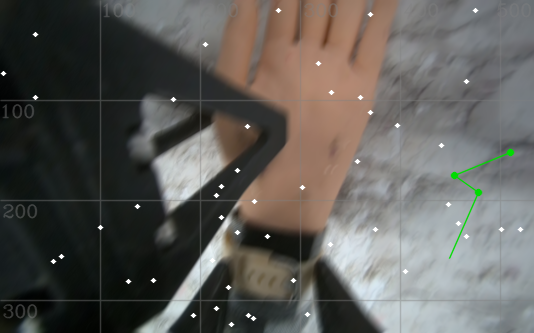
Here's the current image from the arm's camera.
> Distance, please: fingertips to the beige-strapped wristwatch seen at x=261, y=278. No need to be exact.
6mm.
